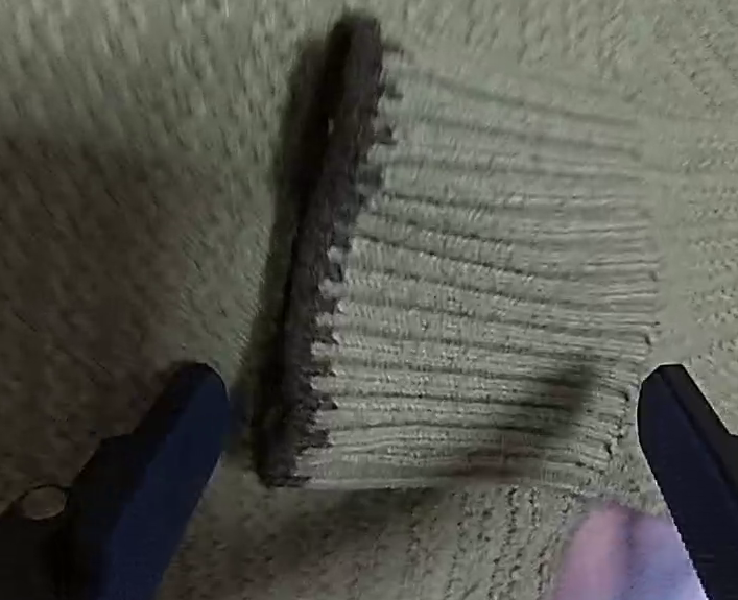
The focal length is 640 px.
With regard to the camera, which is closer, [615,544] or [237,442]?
[237,442]

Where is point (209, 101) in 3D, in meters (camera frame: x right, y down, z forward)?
(-0.021, -0.025, 0.079)

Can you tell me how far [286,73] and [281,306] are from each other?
0.110ft

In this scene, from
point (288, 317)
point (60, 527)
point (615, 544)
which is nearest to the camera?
point (60, 527)

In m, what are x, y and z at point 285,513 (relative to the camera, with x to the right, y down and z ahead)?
(-0.014, 0.036, 0.103)

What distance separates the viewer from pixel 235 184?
0.086 meters

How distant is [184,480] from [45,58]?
5.7 centimetres

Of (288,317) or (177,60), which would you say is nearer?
(177,60)

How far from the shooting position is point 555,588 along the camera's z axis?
0.503ft

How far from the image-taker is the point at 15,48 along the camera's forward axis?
62mm

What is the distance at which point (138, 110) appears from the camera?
0.243 feet

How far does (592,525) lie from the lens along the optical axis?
0.156m

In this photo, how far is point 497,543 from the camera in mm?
134

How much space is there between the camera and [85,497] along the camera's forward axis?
0.071 metres

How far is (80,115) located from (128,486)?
0.045 metres

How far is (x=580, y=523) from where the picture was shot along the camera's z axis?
0.152 m

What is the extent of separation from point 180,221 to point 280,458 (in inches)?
1.54

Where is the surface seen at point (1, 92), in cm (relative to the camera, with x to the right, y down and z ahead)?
(-4.4, -2.3, 6.5)

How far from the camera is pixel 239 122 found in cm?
8.3

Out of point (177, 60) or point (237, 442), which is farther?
point (237, 442)

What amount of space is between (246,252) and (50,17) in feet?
0.137

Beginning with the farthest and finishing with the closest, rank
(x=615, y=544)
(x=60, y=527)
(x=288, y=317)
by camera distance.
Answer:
(x=615, y=544) → (x=288, y=317) → (x=60, y=527)

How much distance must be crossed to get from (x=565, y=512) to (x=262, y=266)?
0.101 m
